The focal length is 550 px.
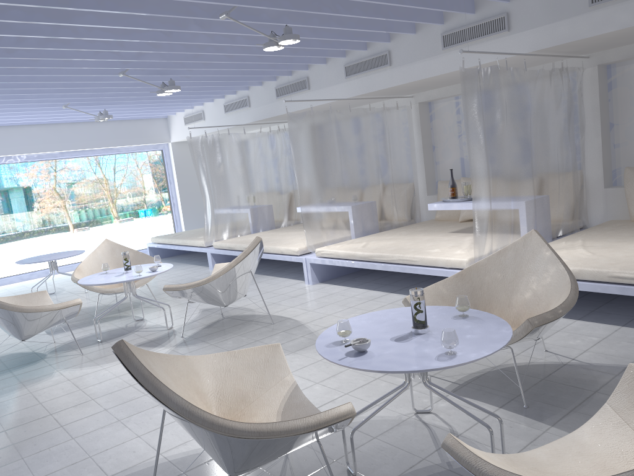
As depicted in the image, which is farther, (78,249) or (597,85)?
(78,249)

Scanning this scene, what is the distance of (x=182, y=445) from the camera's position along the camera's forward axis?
273cm

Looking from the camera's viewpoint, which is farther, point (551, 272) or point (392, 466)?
point (551, 272)

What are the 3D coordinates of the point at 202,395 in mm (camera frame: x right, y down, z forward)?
(-492, 676, 2366)

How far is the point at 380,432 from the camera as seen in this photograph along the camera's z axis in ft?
8.57

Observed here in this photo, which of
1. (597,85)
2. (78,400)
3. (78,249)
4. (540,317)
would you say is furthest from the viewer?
(78,249)

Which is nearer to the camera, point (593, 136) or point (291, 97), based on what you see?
point (593, 136)

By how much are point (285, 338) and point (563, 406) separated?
2.13 metres

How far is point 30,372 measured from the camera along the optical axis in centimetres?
419

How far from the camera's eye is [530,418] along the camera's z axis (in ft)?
8.44

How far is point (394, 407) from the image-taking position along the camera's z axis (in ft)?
9.37

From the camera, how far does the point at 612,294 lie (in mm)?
4295

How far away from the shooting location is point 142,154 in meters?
11.7

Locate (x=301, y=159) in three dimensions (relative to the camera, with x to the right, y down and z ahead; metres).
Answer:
(-0.16, -0.84, 5.86)

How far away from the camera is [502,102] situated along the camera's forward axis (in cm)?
429

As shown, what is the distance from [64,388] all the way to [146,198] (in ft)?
27.9

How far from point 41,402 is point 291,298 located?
2.51m

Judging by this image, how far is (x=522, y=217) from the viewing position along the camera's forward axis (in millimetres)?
4621

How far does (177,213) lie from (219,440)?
29.8 ft

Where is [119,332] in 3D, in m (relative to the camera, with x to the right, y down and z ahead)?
(-1.80, 0.86, 5.00)

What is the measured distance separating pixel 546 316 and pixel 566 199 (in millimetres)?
2903

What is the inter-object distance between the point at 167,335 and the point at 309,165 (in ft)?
7.76

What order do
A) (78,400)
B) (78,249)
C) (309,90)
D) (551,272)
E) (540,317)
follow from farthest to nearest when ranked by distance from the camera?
(78,249), (309,90), (78,400), (551,272), (540,317)
